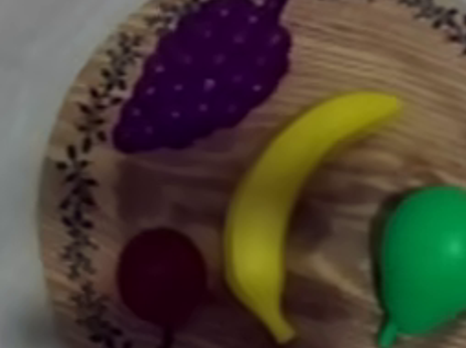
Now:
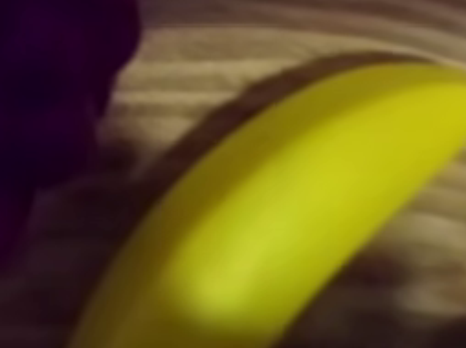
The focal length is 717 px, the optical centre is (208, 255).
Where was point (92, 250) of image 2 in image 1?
[259, 147]
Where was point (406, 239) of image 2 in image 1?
[374, 158]
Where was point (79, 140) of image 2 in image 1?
[268, 93]
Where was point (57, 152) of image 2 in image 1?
[261, 94]
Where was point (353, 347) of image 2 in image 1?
[351, 197]
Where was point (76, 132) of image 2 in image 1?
[267, 90]
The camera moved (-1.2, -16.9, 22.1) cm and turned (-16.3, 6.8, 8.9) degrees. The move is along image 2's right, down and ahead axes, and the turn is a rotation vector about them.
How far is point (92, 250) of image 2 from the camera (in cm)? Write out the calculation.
In image 1: (259, 147)
Lens distortion: small
With the camera's turn undone = (259, 147) rotated by (16.3, -6.8, -8.9) degrees = (138, -77)
Parallax in y = -77 - 250 = -327 px
Pixels from centre = -77 - 255 = -332 px
Depth = (focal length · move down - pixels from centre · move ahead) / parallax = (717 · (-16.9) - (-332) · 22.1) / (-327) = (-12117.3 - (-7337.2)) / (-327) = -4780.1 / (-327) = 14.6 cm
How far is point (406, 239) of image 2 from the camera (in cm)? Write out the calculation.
In image 1: (374, 158)
Lens distortion: too large to triangulate
Depth by eye ≈ 14.7 cm
